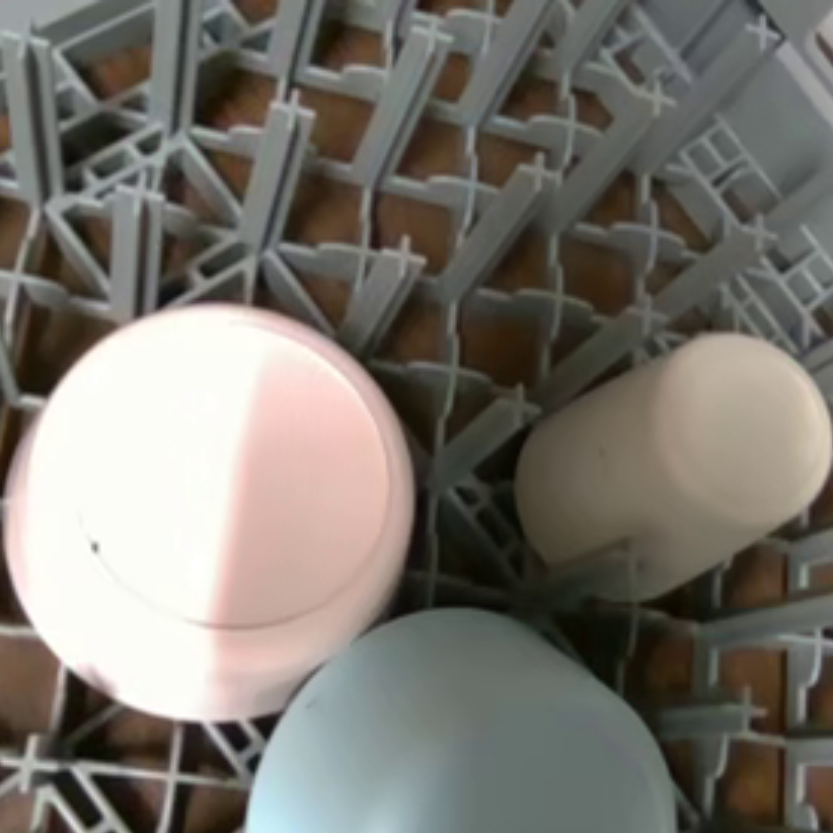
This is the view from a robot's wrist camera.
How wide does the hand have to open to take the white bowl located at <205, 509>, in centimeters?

About 11.2 cm.

